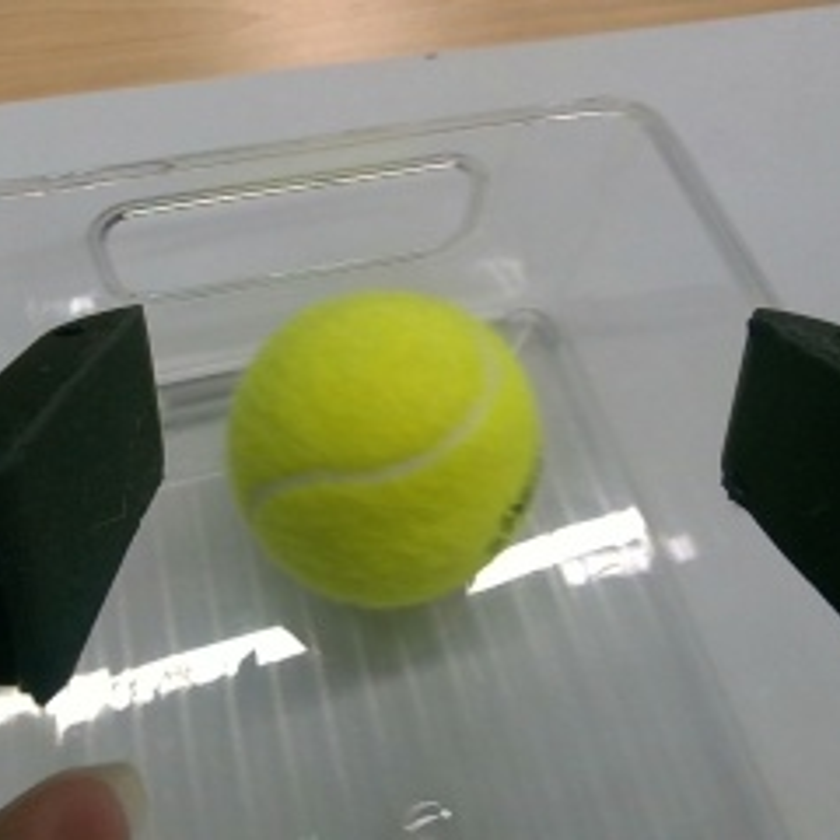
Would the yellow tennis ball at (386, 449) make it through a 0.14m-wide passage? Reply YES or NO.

YES

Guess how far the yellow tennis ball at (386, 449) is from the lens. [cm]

Approx. 13.4cm

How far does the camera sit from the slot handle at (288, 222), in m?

Approx. 0.238m

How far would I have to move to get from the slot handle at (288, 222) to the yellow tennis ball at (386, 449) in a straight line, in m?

Approx. 0.128m

